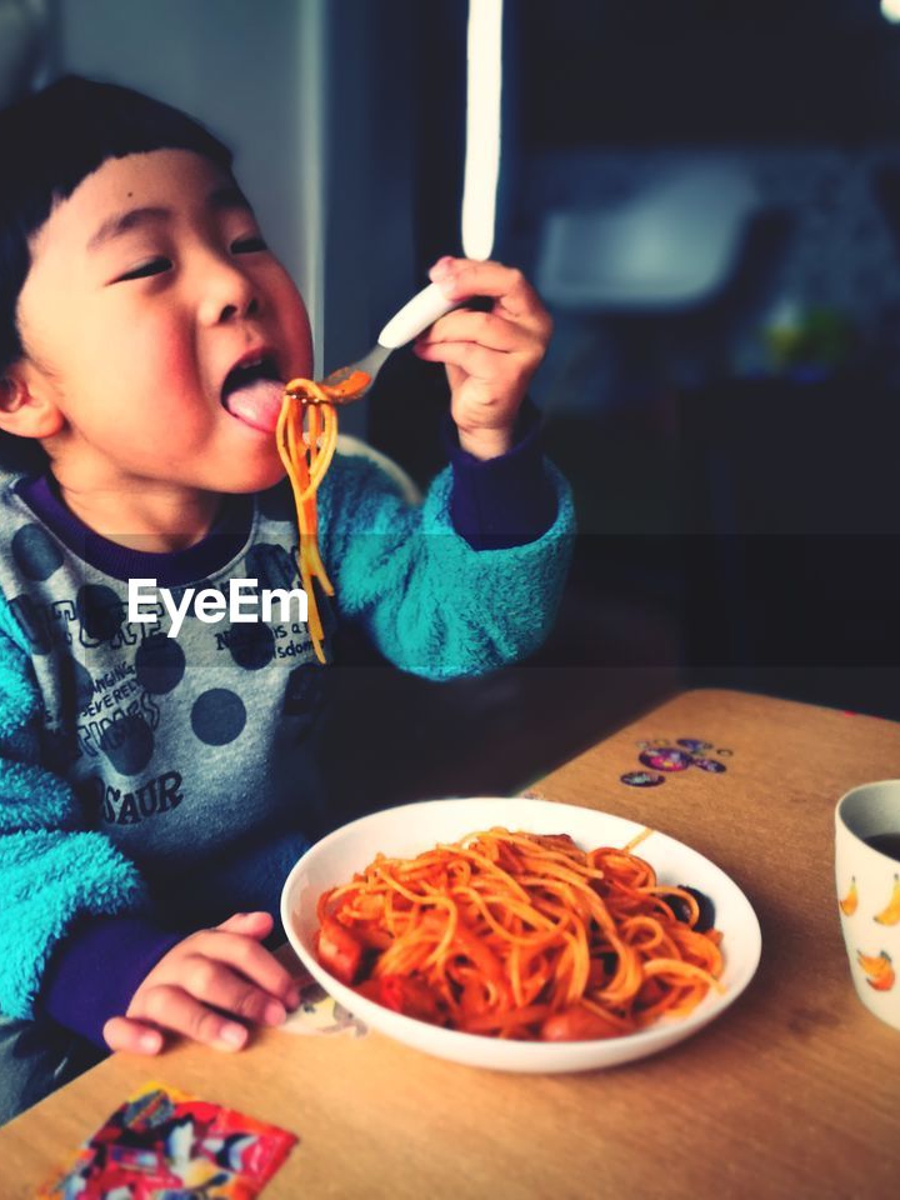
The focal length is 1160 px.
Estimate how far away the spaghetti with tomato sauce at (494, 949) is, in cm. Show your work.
Edges: (317, 916), (723, 954)
Physical span: about 20.3 cm
Span in the image = sqrt((723 - 317)^2 + (954 - 916)^2) = 408 px
Distance = focal length * physical span / span in the image = 1160 * 20.3 / 408 = 57.7 cm
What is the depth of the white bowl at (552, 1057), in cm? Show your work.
Edges: (285, 936), (760, 936)
Physical span: about 25.9 cm
Span in the image = 760 - 285 = 475 px
Distance = focal length * physical span / span in the image = 1160 * 25.9 / 475 = 63.3 cm
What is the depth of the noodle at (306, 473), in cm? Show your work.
Edges: (359, 363), (313, 652)
Physical span: about 20.2 cm
Span in the image = sqrt((359 - 313)^2 + (652 - 363)^2) = 293 px
Distance = focal length * physical span / span in the image = 1160 * 20.2 / 293 = 80.0 cm
